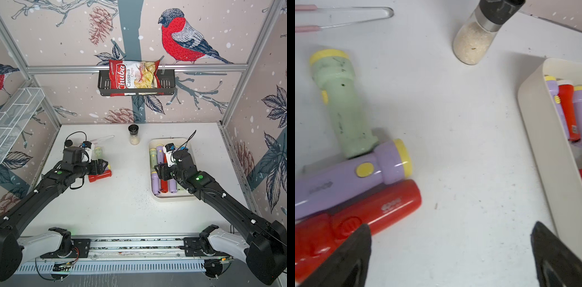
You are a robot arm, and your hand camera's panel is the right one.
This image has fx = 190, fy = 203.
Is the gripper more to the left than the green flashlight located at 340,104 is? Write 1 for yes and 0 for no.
0

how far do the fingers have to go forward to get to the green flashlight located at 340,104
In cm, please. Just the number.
13.4

